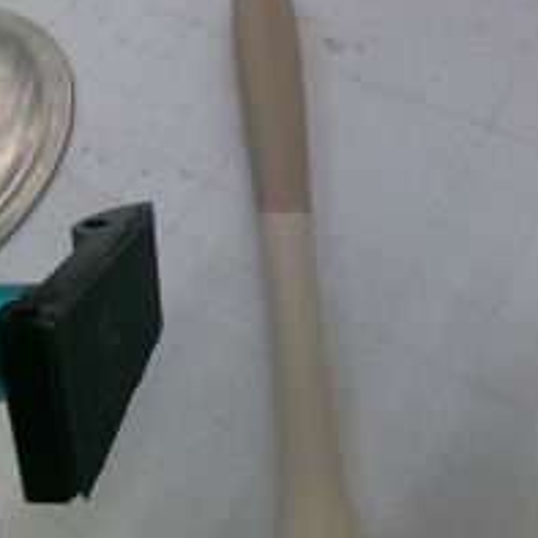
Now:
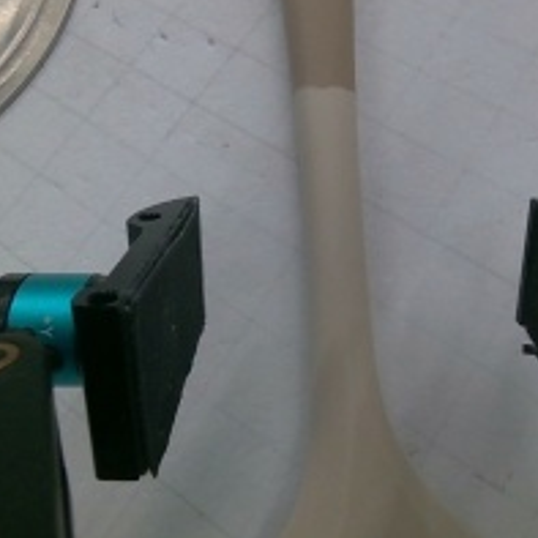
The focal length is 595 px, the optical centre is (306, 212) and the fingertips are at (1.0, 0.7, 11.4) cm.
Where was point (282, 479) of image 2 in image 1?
out of view
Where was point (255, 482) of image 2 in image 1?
out of view
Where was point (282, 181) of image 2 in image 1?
[251, 296]
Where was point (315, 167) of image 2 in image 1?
[279, 282]
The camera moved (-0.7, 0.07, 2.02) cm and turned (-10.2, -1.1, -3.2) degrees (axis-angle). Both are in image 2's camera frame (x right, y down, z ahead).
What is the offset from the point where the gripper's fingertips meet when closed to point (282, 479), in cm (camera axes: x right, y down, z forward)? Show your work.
Match in image 1: out of view, so can't triangulate
Depth by eye ≈ 12.7 cm
Right of the camera = (x - centre x) * depth / focal length = (282 - 306) * 12.7 / 595 = -0.5 cm
Down from the camera = (y - centre y) * depth / focal length = (479 - 212) * 12.7 / 595 = 5.7 cm
Offset = (right, down, depth) - fingertips = (-0.5, 5.7, 12.7) - (1.0, 0.7, 11.4) = (-1.5, 5.0, 1.3) cm
Between the fingers? no
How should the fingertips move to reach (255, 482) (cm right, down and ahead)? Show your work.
Match in image 1: out of view, so can't triangulate
Depth by eye ≈ 12.7 cm
Right of the camera = (x - centre x) * depth / focal length = (255 - 306) * 12.7 / 595 = -1.1 cm
Down from the camera = (y - centre y) * depth / focal length = (482 - 212) * 12.7 / 595 = 5.8 cm
Offset = (right, down, depth) - fingertips = (-1.1, 5.8, 12.7) - (1.0, 0.7, 11.4) = (-2.1, 5.1, 1.3) cm
Between the fingers? no
